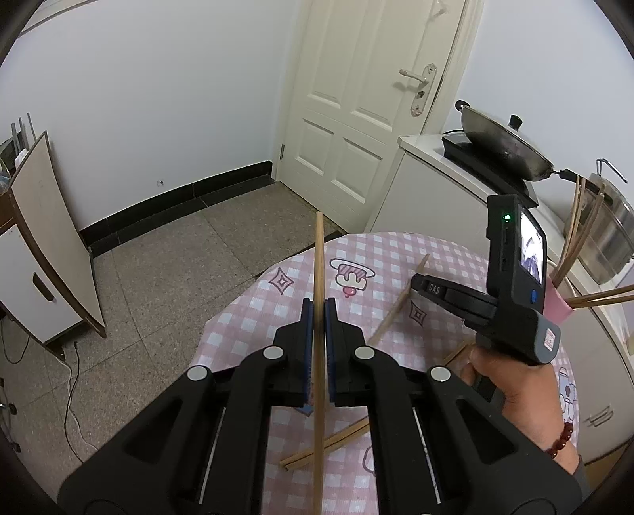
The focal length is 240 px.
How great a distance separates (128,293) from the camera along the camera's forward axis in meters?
0.826

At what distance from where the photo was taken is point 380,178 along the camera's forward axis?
114.8cm

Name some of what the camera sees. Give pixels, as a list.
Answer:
- wooden chopstick (317,277)

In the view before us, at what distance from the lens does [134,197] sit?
106.6 cm

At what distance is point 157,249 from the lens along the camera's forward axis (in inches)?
40.94

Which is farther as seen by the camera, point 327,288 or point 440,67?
point 440,67

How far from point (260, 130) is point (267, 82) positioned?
0.324 metres

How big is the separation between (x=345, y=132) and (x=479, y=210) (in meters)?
0.912

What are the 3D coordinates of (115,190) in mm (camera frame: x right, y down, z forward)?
(-1077, -283, 944)

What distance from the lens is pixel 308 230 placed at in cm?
138.3

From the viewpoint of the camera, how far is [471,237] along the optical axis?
47.6cm

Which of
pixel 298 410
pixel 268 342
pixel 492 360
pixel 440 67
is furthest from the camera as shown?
pixel 440 67

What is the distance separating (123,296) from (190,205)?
700mm

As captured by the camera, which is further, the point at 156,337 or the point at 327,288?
the point at 156,337

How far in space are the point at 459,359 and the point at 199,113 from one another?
1422 mm

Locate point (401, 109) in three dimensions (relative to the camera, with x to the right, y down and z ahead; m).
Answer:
(0.361, -0.585, 0.911)

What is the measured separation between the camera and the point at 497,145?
444mm

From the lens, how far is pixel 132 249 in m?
0.998
